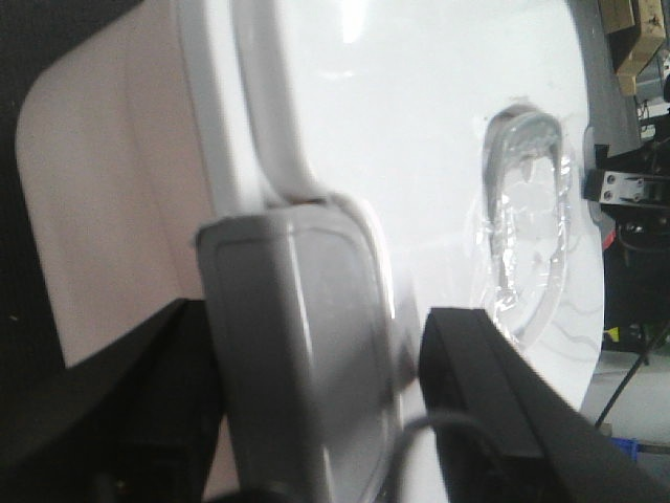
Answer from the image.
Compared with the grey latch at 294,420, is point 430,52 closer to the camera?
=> no
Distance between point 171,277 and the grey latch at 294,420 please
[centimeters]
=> 4.3
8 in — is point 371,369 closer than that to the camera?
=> yes
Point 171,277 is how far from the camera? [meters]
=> 0.114
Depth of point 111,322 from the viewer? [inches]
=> 5.2
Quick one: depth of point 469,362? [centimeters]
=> 8.6
